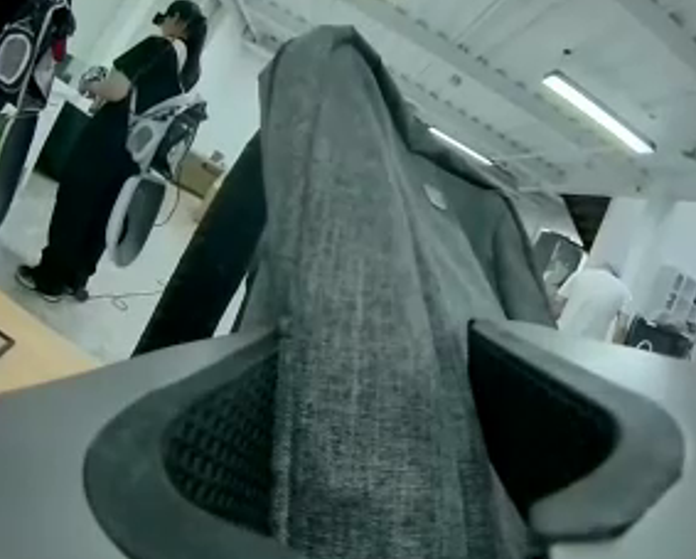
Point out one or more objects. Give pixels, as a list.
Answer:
- grey fabric (370, 397)

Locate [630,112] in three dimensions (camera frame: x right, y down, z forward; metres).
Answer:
(2.251, -1.180, 2.221)

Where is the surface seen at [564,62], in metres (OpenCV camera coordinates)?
(1.594, -1.493, 2.090)

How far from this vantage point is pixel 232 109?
178.59 inches

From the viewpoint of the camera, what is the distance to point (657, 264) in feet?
10.044

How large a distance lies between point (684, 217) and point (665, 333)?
201.9 centimetres

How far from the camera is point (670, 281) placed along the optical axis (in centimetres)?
384.3

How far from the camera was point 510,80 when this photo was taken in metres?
2.791

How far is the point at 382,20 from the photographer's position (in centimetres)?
256.9

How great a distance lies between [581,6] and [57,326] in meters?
3.053

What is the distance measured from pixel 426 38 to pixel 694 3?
212.1 cm

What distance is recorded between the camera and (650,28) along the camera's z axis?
1149 millimetres

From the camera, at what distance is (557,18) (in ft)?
5.495

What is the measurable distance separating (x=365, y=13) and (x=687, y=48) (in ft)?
7.997

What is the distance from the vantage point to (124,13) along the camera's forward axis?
93.26 inches
